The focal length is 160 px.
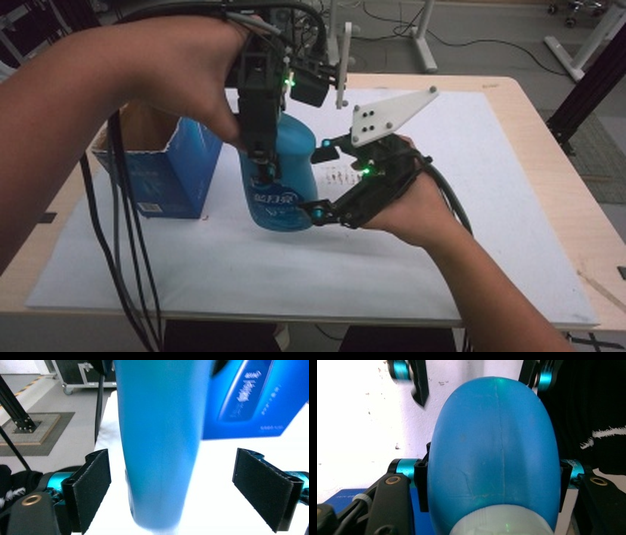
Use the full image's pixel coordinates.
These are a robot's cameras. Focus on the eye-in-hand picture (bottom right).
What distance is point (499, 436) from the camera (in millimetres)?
65

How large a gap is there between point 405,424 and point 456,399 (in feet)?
0.78

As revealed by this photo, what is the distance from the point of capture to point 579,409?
33.4 cm

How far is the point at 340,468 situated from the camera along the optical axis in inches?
12.12

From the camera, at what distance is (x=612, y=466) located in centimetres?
37.5

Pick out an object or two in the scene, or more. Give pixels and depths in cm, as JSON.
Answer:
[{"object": "blue bottle", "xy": [493, 451], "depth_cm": 6.4}]

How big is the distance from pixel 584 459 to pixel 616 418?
0.12 m

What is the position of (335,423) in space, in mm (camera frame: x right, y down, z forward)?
(-242, -43, 279)

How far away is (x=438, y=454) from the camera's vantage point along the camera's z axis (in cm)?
6.9

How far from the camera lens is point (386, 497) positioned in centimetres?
6.1

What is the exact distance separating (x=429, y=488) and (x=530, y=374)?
0.11 m

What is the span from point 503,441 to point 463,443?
1.6 centimetres

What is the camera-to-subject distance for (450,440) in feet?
0.22

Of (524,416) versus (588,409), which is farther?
(588,409)

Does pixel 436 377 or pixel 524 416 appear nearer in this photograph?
pixel 524 416

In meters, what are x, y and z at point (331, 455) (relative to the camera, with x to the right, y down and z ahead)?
(-0.267, 0.015, 0.299)

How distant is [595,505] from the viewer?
0.193ft
